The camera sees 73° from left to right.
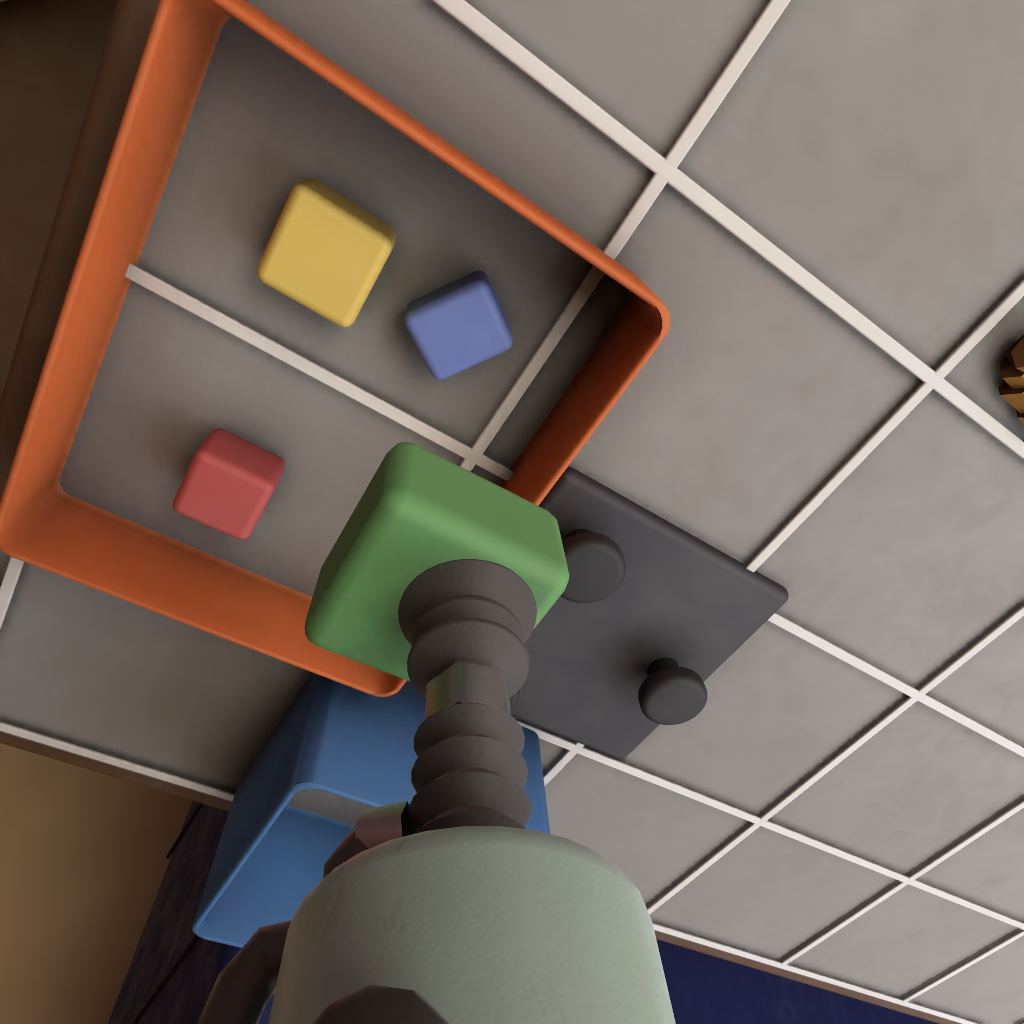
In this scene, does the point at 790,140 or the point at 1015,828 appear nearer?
the point at 790,140

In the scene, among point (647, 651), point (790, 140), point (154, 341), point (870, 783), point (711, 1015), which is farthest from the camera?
point (711, 1015)

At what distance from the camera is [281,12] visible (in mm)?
226

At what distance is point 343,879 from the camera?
6.6 centimetres

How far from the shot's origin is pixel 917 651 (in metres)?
0.400

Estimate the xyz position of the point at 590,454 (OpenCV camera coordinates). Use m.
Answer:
(0.037, -0.027, 0.319)

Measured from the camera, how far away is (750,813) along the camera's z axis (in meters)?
0.471

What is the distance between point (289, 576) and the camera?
0.343 meters

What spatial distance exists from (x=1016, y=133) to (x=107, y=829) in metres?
1.471

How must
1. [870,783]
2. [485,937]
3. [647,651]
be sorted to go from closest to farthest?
[485,937], [647,651], [870,783]

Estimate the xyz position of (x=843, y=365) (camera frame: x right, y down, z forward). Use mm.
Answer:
(147, -65, 304)

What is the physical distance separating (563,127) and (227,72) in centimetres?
11.7

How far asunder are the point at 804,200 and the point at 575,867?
10.88 inches

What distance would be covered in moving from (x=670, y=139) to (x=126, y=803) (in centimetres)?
141.5

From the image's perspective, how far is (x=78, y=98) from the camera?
0.835 meters

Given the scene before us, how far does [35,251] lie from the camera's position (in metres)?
0.920

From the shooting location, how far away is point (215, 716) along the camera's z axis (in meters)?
0.390

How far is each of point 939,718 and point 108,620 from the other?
48.9 centimetres

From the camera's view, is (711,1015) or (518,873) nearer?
(518,873)

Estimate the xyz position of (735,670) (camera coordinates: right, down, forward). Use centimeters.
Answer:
(13.0, 9.2, 39.8)

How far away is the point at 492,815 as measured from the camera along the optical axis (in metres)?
0.081

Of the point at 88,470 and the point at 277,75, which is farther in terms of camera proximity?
the point at 88,470

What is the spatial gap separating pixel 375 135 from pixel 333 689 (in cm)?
24.9
